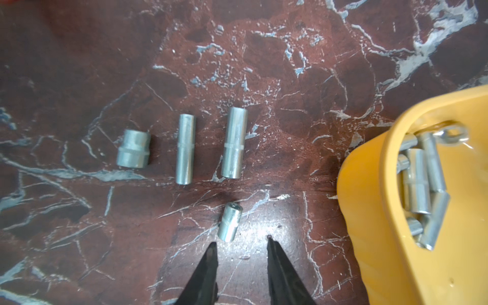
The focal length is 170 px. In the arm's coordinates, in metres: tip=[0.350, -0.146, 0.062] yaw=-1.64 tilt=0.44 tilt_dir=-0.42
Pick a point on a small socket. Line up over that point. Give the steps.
Small socket: at (230, 223)
Where the gripper would land: (236, 221)
Offset right in the picture ≈ -0.005 m
Offset up in the picture ≈ -0.001 m
Picture right, in the arm's axes = (cos(yaw), sin(yaw)) = (cos(-1.64), sin(-1.64)) = (-0.069, -0.998)
Picture up, in the arm's axes = (-sin(yaw), cos(yaw)) = (0.998, -0.069)
Move = offset right * picture right + offset up * picture up = -0.005 * (-0.069, -0.998) + (-0.001) * (0.998, -0.069) = (-0.001, 0.005) m
Goal = tip + move = (0.350, -0.146) + (-0.001, 0.005) = (0.349, -0.141) m
Length of the move = sqrt((-0.001)^2 + 0.005^2) = 0.005 m
Already lined up (within 0.02 m)? 0.005 < 0.02, so yes
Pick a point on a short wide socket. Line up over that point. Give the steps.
Short wide socket: at (133, 152)
Where the gripper would land: (236, 221)
Offset right in the picture ≈ -0.068 m
Offset up in the picture ≈ 0.049 m
Picture right, in the arm's axes = (cos(yaw), sin(yaw)) = (cos(-1.64), sin(-1.64)) = (-0.069, -0.998)
Picture up, in the arm's axes = (-sin(yaw), cos(yaw)) = (0.998, -0.069)
Move = offset right * picture right + offset up * picture up = -0.068 * (-0.069, -0.998) + 0.049 * (0.998, -0.069) = (0.054, 0.064) m
Goal = tip + move = (0.350, -0.146) + (0.054, 0.064) = (0.404, -0.082) m
Length of the move = sqrt(0.054^2 + 0.064^2) = 0.084 m
Already lined up (within 0.02 m)? 0.084 >= 0.02, so no
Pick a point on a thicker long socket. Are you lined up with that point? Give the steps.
Thicker long socket: at (234, 143)
Where the gripper would land: (236, 221)
Offset right in the picture ≈ -0.002 m
Offset up in the picture ≈ 0.055 m
Picture right, in the arm's axes = (cos(yaw), sin(yaw)) = (cos(-1.64), sin(-1.64)) = (-0.069, -0.998)
Picture up, in the arm's axes = (-sin(yaw), cos(yaw)) = (0.998, -0.069)
Move = offset right * picture right + offset up * picture up = -0.002 * (-0.069, -0.998) + 0.055 * (0.998, -0.069) = (0.055, -0.002) m
Goal = tip + move = (0.350, -0.146) + (0.055, -0.002) = (0.405, -0.148) m
Length of the move = sqrt(0.055^2 + (-0.002)^2) = 0.055 m
Lined up (within 0.02 m)? 0.055 >= 0.02, so no
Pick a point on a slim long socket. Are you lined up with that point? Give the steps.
Slim long socket: at (185, 149)
Where the gripper would land: (236, 221)
Offset right in the picture ≈ -0.036 m
Offset up in the picture ≈ 0.051 m
Picture right, in the arm's axes = (cos(yaw), sin(yaw)) = (cos(-1.64), sin(-1.64)) = (-0.069, -0.998)
Picture up, in the arm's axes = (-sin(yaw), cos(yaw)) = (0.998, -0.069)
Move = offset right * picture right + offset up * picture up = -0.036 * (-0.069, -0.998) + 0.051 * (0.998, -0.069) = (0.053, 0.032) m
Goal = tip + move = (0.350, -0.146) + (0.053, 0.032) = (0.403, -0.114) m
Length of the move = sqrt(0.053^2 + 0.032^2) = 0.062 m
Lined up (within 0.02 m)? 0.062 >= 0.02, so no
